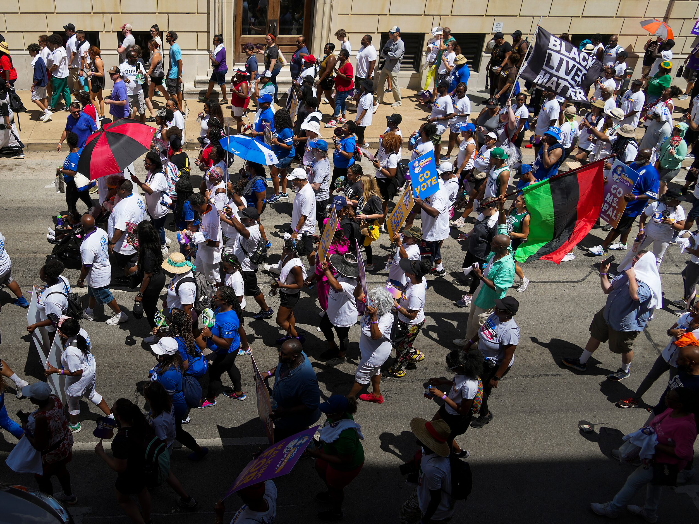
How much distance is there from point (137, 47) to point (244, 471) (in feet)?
41.3

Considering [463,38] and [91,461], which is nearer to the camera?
[91,461]

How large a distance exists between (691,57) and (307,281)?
57.3 feet

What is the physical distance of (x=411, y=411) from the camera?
7120 mm

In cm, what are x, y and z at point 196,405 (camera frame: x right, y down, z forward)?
(-156, 147, 616)

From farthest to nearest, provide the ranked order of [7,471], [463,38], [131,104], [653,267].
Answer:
1. [463,38]
2. [131,104]
3. [653,267]
4. [7,471]

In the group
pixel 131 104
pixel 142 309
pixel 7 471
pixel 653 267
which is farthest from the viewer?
pixel 131 104

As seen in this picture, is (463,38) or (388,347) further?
(463,38)

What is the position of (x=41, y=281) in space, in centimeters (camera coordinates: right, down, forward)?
(-467, 29, 917)

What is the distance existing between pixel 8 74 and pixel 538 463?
48.9 feet

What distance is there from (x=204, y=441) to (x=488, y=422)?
325cm

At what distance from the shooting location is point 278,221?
1141 cm

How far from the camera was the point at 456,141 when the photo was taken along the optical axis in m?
14.6

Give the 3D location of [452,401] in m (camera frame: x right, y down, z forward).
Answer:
(1.02, 1.38, 5.91)

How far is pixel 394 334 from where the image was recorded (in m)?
6.93

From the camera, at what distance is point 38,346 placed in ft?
21.7

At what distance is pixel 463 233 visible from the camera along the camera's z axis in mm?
11415

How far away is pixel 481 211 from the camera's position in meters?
9.09

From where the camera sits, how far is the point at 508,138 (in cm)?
1189

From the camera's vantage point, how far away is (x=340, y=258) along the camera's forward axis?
24.9ft

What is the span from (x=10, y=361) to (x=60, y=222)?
3.01 meters

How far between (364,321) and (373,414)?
47.8 inches

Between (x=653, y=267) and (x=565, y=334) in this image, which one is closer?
(x=653, y=267)
